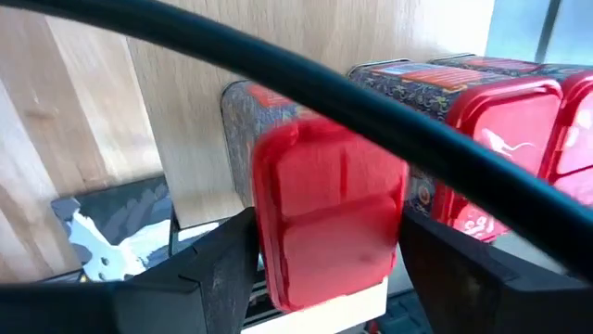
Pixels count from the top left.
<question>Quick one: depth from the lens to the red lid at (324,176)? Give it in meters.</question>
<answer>0.087</answer>
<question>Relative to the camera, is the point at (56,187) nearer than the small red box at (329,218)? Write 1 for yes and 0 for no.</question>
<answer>0</answer>
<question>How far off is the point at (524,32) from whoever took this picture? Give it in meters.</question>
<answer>1.416</answer>
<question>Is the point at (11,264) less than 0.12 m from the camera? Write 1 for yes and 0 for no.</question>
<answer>0</answer>
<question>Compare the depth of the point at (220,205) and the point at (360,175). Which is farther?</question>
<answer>point at (220,205)</answer>
